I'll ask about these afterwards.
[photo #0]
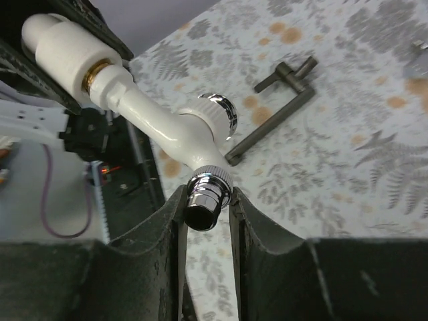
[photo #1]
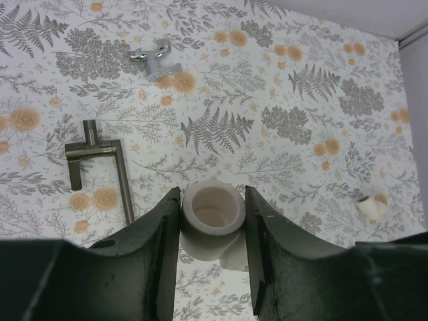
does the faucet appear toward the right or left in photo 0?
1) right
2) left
2
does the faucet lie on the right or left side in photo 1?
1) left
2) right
1
